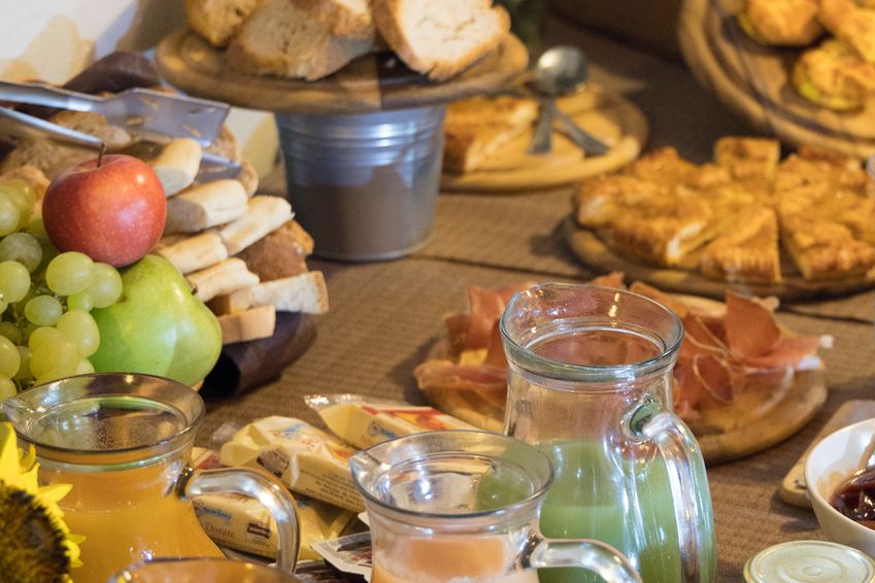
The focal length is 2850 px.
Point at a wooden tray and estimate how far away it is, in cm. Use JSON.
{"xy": [339, 90], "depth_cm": 174.3}
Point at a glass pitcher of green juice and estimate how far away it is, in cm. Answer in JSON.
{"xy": [611, 464], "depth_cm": 129.5}
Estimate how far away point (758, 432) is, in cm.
159.8
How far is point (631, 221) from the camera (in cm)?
184.8
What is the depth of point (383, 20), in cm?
174.9
